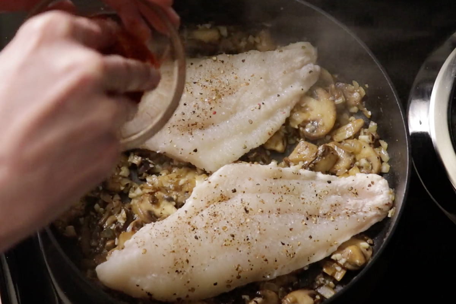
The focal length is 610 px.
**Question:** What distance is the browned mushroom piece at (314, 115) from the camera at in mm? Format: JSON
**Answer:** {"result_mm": 476}

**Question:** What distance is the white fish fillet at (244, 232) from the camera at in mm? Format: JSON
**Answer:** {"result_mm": 404}

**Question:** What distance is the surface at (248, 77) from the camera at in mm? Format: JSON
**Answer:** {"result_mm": 469}

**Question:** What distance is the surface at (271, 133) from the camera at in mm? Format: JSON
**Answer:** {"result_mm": 458}

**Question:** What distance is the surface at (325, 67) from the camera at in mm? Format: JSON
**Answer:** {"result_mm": 511}

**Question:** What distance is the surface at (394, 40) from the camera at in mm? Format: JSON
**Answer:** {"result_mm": 508}

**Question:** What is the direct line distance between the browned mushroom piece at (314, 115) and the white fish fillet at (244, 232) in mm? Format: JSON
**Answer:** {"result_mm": 123}

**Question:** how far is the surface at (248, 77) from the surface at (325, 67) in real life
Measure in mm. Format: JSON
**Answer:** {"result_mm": 80}

